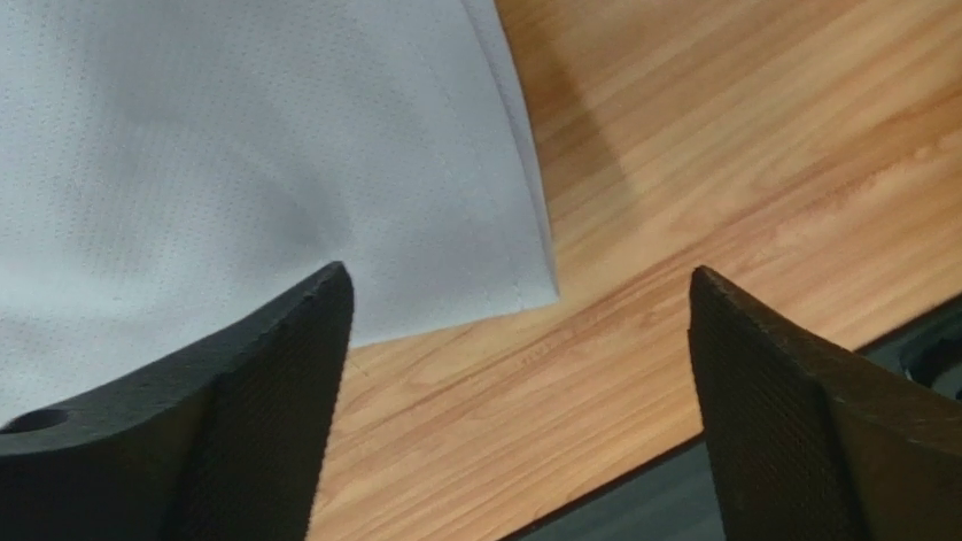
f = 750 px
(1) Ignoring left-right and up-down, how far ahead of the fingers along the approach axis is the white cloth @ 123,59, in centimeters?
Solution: 1.7
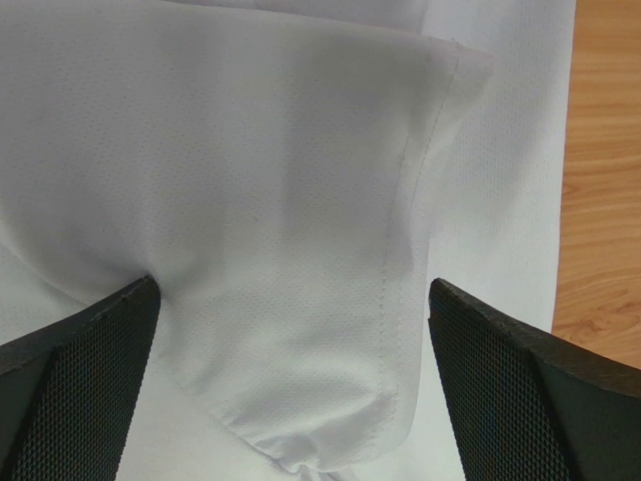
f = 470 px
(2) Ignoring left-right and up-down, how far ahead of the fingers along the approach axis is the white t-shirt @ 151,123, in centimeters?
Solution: 1.6
